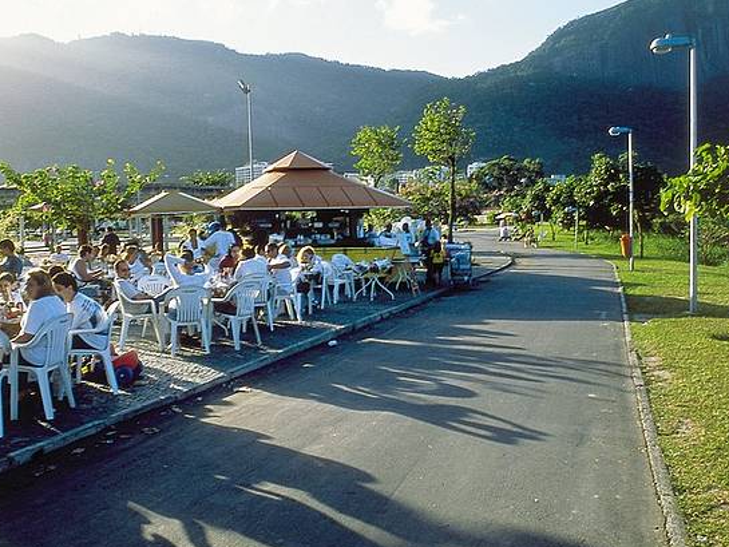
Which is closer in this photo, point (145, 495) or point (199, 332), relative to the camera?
point (145, 495)

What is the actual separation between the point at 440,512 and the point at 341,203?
51.7 ft

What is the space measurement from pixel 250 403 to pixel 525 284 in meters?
14.0

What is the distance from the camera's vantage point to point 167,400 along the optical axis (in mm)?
7606

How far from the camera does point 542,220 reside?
6442cm

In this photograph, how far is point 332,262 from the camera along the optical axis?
16.5 metres

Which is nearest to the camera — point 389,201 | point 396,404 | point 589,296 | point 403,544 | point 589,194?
point 403,544

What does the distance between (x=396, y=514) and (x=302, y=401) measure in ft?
10.2

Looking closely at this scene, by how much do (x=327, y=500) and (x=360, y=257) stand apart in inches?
554

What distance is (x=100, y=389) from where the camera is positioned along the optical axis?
790cm

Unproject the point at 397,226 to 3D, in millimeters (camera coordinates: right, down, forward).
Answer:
(1319, -1860, 30389)

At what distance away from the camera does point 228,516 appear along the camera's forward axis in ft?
15.7

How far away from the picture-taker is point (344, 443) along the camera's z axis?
6333 millimetres

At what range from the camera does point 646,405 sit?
24.7ft

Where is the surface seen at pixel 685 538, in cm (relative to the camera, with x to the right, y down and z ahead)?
(182, 151, 446)

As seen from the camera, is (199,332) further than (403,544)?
Yes

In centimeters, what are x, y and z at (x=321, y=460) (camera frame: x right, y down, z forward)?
(-33, 144, 588)

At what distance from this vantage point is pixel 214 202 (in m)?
20.4

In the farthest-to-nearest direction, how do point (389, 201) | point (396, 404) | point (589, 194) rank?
1. point (589, 194)
2. point (389, 201)
3. point (396, 404)

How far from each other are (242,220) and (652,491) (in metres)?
18.3

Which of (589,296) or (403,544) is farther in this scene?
(589,296)

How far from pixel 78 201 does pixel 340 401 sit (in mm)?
16954

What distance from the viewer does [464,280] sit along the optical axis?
65.3ft
